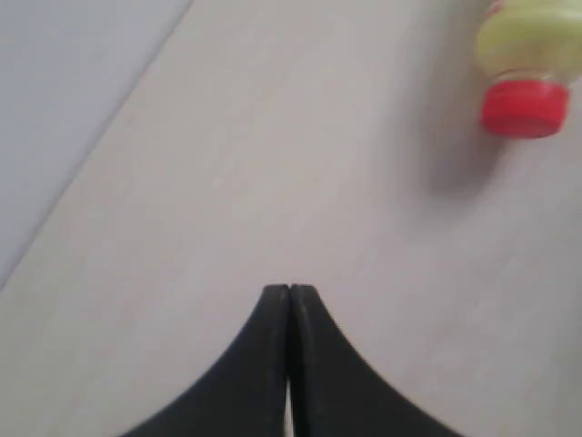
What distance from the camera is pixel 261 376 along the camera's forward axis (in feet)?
0.24

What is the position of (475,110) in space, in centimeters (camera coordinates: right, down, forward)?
(11.2, -5.3, 27.1)

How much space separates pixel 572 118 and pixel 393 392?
9.82 inches

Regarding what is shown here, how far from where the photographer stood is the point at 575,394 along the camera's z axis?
24.2cm

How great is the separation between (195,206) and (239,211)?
32 millimetres

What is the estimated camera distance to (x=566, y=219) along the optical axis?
253 mm

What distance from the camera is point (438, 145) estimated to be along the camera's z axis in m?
0.27

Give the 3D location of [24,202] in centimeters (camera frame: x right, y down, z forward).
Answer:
(-18.6, 0.3, 31.7)

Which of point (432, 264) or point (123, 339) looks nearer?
point (432, 264)

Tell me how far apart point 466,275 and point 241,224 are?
0.14 m

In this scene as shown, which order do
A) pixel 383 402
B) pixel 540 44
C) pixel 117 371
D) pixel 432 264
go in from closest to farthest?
pixel 383 402, pixel 540 44, pixel 432 264, pixel 117 371

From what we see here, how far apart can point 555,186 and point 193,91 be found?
236 millimetres

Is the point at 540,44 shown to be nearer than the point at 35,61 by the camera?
Yes

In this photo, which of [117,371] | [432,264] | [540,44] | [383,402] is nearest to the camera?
[383,402]

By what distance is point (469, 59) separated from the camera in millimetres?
275

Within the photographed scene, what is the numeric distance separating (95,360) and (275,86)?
22.2cm

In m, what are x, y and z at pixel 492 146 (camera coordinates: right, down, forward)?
(0.120, -0.031, 0.267)

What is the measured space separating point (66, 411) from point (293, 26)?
30.3 cm

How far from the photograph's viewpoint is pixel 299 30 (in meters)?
0.30

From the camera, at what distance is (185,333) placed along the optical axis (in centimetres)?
29.5

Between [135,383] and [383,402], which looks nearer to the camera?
[383,402]

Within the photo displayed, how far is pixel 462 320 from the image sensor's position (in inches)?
10.18

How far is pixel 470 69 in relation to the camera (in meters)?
0.27
